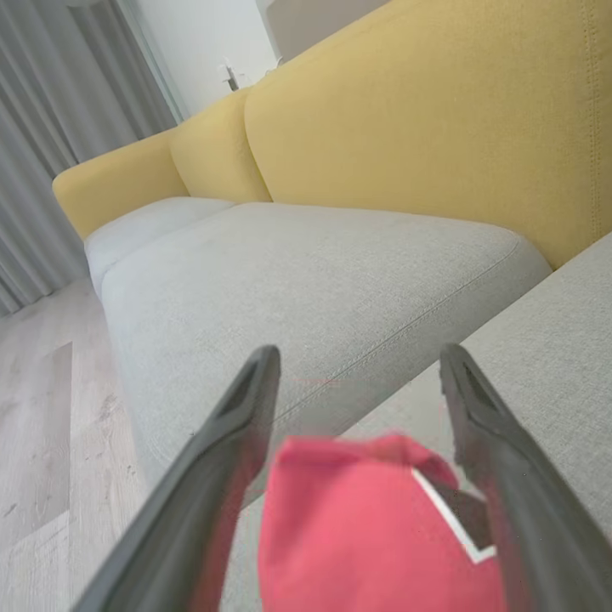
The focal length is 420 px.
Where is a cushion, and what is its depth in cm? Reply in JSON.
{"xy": [354, 287], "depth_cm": 51.5}
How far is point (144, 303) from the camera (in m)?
0.743
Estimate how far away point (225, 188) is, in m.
1.690
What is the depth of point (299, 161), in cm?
109.1
